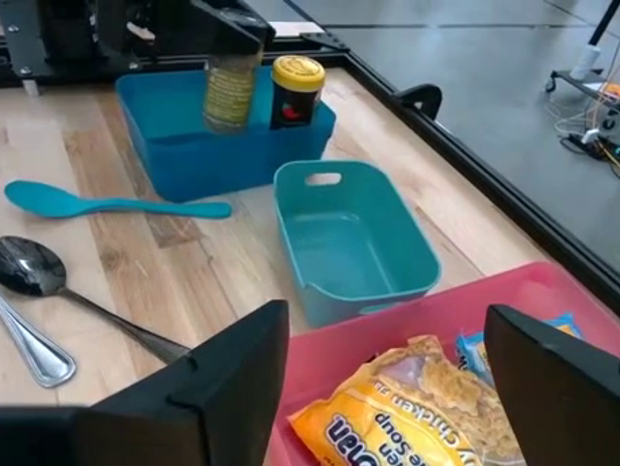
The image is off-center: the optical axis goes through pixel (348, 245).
> Please report the offset of the yellow packet from the fingertips as a signed x, y, z triple in inches along the camera axes x right, y down, z forward.
(1.0, 3.4, 5.7)
